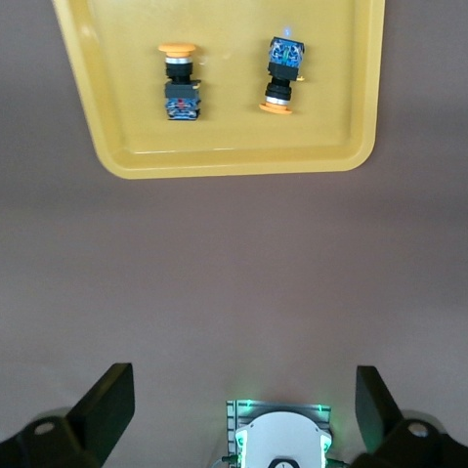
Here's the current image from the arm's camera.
TCP to the buttons at pixel column 181, row 84 along tool axis (inches) = 10.8
the tray at pixel column 232, row 161 left-right relation to gripper = left
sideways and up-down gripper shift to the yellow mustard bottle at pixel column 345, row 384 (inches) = Not in this picture.
